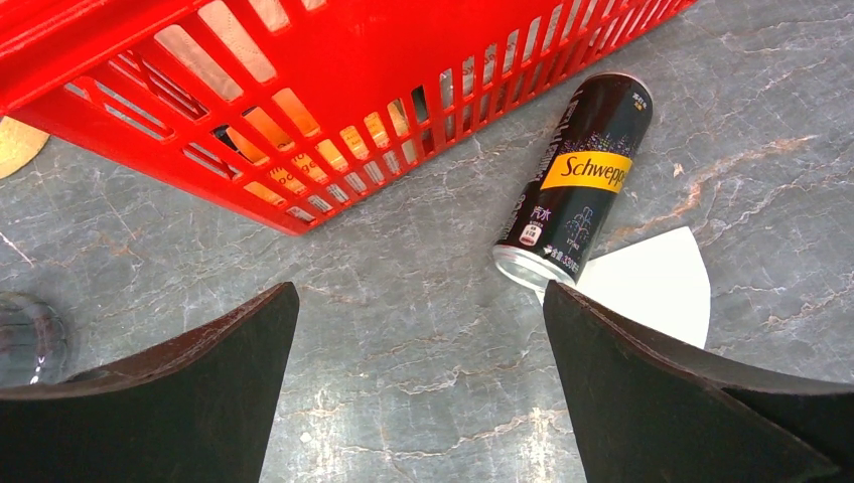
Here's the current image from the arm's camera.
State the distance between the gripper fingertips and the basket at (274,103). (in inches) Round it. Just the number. 4
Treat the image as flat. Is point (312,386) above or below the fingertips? below
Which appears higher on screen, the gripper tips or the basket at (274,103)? the basket at (274,103)
